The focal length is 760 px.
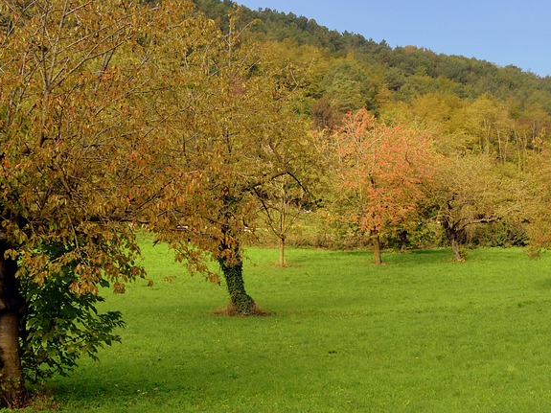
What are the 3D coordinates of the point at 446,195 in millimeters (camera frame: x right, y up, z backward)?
(11316, 742, -49942)

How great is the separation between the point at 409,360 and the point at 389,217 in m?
28.4

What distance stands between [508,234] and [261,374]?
150 ft

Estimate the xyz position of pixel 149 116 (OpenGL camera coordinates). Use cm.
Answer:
(-255, 186, -1682)

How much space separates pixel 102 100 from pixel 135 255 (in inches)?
110

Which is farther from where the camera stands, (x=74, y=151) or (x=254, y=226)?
(x=254, y=226)

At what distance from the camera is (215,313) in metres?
31.0

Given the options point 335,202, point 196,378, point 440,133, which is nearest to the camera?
point 196,378

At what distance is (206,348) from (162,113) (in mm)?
8000

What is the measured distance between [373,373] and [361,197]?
1246 inches

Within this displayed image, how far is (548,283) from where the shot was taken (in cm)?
3688

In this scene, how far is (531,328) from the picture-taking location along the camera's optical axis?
23.4 m

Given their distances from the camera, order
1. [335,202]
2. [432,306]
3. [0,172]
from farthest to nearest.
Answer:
[335,202] > [432,306] > [0,172]

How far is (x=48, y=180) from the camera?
505 inches

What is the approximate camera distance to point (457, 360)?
61.7 feet

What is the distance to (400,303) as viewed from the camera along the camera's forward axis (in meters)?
32.9

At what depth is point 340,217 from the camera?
163ft

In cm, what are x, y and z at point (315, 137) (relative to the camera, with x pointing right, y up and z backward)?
(223, 370, -4173)

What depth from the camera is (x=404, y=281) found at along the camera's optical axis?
40.9 meters

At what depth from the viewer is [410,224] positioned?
162 feet

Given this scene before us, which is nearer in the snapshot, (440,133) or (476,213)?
(476,213)

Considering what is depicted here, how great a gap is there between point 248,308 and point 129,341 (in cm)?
679

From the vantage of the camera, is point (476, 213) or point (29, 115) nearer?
point (29, 115)
